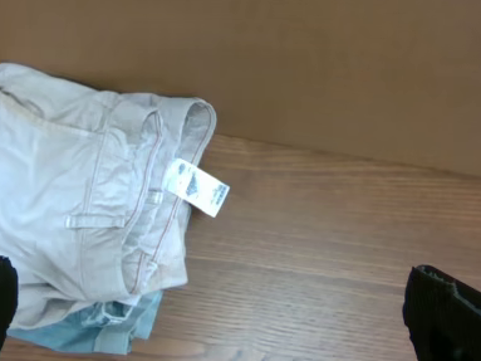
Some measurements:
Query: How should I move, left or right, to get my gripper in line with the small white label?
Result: left
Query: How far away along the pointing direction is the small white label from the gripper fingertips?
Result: 0.30 metres
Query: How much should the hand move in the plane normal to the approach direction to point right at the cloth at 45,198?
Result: left by 0.17 metres, down by 0.16 metres
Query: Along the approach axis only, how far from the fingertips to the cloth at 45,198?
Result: 0.26 metres
